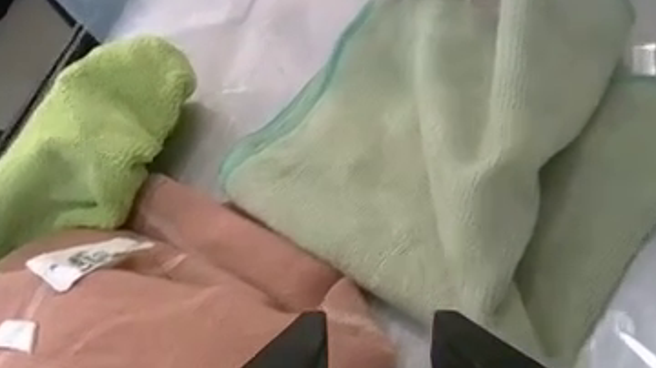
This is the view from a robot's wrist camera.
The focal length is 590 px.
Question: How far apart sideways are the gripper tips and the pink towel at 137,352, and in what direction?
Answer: left by 8.2cm

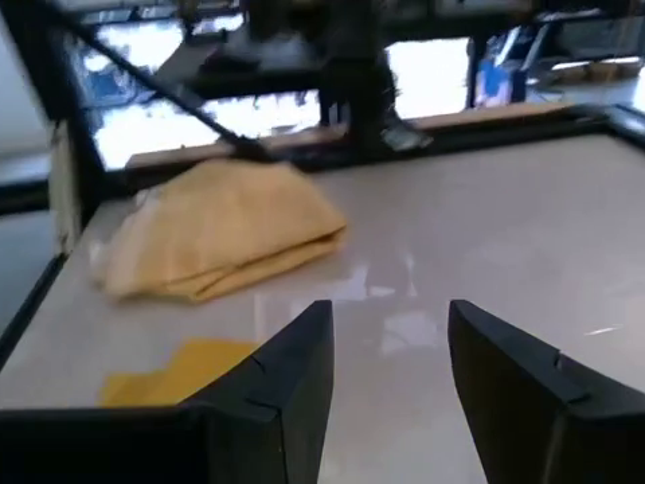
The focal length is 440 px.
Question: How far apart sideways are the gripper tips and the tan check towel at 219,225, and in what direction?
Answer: left by 15.0cm

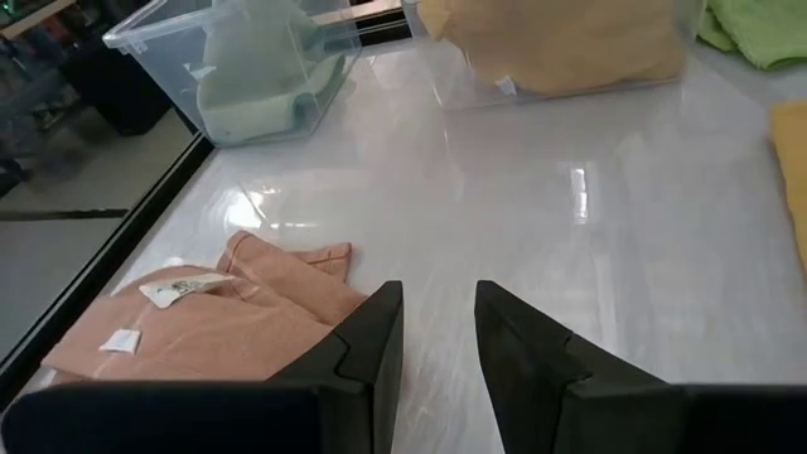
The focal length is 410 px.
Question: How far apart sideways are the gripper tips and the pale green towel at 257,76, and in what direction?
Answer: left by 15.9cm

